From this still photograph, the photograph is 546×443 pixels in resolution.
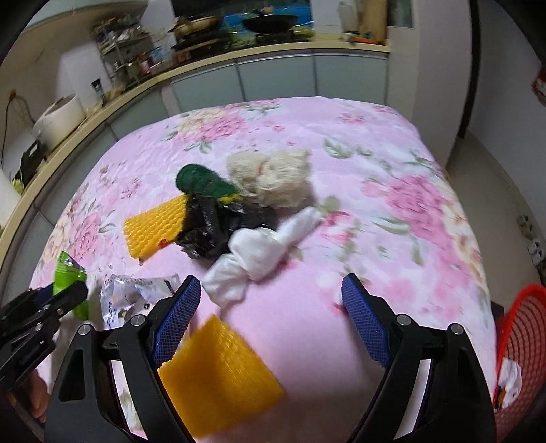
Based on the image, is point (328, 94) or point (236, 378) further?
point (328, 94)

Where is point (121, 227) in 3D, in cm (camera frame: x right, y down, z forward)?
(-18.2, 0.4, 21.0)

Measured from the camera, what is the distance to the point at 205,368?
0.326ft

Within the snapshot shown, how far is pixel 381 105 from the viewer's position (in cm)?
31.2

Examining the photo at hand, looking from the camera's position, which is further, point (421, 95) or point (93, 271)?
point (421, 95)

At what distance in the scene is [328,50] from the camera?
68.8 centimetres

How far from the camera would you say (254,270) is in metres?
0.130

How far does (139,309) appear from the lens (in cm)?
12.2

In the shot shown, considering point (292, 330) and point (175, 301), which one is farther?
point (292, 330)

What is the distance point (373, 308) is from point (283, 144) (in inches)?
8.45

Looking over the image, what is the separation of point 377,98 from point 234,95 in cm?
74.0

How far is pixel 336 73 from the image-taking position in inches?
30.57

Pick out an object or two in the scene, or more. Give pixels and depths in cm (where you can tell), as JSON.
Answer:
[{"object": "knotted white bag", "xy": [259, 254], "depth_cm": 12.7}, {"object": "red basket", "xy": [522, 344]}]

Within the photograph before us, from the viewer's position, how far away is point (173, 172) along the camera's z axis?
0.829ft

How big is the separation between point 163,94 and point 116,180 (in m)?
0.911

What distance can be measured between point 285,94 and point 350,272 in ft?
3.308

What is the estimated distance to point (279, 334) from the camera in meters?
0.123

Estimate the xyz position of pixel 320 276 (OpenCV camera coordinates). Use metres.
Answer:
(0.035, 0.037, 0.142)
